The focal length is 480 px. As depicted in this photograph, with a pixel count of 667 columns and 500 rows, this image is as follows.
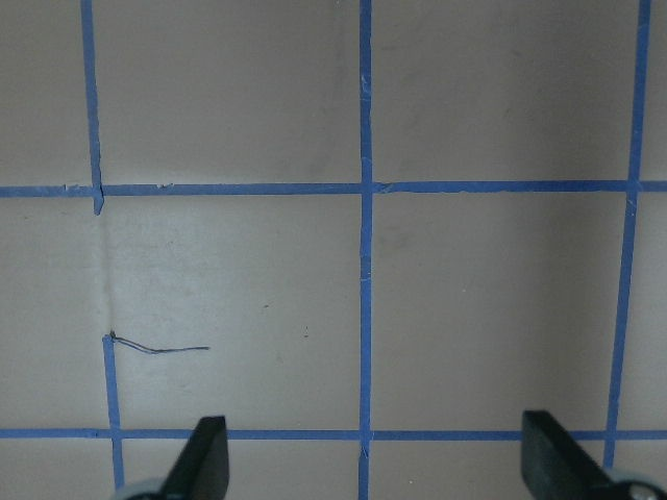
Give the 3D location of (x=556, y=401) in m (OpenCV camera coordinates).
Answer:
(0.212, 0.146, 0.467)

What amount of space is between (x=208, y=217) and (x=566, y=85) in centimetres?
33.8

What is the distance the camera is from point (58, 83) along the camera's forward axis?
16.96 inches

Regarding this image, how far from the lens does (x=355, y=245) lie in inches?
17.62

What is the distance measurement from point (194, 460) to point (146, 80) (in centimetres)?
39.3

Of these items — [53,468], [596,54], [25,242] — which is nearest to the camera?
[596,54]

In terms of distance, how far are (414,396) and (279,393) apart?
13.0 cm

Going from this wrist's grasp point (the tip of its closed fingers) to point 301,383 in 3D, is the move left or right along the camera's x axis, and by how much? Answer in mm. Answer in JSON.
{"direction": "left", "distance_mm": 45}

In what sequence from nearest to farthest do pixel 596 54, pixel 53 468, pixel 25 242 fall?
pixel 596 54
pixel 25 242
pixel 53 468

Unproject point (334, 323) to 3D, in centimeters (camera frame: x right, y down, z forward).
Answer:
(-0.2, 7.0, 45.9)

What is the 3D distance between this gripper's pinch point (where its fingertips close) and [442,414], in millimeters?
340

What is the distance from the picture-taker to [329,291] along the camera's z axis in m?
0.455

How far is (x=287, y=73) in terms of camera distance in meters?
0.425

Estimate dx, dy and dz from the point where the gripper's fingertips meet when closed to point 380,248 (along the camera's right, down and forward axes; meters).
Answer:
(0.030, -0.059, 0.287)

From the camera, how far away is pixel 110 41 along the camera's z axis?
424 mm

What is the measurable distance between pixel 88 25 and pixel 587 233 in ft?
1.582

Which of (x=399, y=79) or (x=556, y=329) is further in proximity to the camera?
(x=556, y=329)

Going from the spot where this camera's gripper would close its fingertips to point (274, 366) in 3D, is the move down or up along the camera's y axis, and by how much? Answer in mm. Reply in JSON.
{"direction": "down", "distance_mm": 54}

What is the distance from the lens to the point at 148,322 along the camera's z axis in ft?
1.519

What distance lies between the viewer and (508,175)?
1.426 feet

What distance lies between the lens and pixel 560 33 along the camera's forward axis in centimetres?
41.5

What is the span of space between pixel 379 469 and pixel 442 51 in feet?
1.305

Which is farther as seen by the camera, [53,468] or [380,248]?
[53,468]

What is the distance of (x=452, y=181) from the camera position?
437mm

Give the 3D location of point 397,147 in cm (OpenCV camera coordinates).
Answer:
(5.5, -9.2, 43.3)

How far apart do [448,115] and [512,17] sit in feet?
0.317
